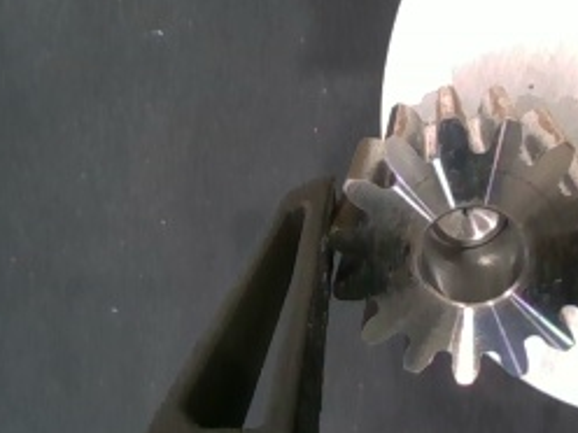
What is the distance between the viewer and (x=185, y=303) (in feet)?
0.588

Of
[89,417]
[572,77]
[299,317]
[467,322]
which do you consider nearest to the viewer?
[299,317]

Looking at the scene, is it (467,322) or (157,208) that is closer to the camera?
(467,322)

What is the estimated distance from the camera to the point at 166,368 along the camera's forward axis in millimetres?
185

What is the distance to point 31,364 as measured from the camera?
0.626 ft

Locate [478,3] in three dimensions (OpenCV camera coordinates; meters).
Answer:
(0.037, -0.042, 0.144)

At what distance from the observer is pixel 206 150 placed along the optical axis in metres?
0.167

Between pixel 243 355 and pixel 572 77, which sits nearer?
pixel 243 355

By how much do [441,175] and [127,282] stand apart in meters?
0.094

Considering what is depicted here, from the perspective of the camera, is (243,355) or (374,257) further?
(374,257)

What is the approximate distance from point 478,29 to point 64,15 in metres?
0.085

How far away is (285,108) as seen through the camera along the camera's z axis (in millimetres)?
162

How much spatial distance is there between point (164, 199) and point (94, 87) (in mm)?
28

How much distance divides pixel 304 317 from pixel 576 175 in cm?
4.9

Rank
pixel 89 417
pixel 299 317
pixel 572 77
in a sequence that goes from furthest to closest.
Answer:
1. pixel 89 417
2. pixel 572 77
3. pixel 299 317

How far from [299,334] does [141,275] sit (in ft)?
0.313

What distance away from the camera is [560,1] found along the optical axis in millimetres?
141

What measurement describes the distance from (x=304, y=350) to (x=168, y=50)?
93mm

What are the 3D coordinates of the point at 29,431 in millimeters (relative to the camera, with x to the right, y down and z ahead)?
(-63, 53, 197)

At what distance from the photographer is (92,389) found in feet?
0.624

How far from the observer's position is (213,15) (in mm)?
158

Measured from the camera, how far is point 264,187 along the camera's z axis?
0.550 ft

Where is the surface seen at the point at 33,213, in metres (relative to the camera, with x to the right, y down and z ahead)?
(-0.056, -0.001, 0.179)
